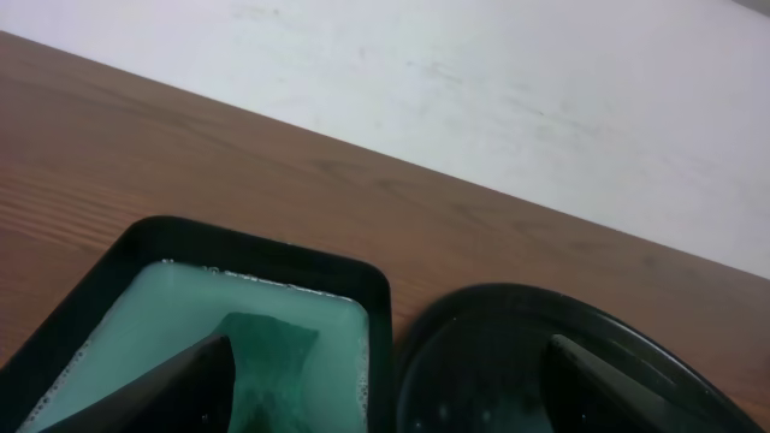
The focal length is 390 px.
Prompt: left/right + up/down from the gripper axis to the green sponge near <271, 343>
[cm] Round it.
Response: The gripper should go 7cm left and 10cm down.

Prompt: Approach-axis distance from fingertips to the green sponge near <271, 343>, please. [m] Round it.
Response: Roughly 0.11m.

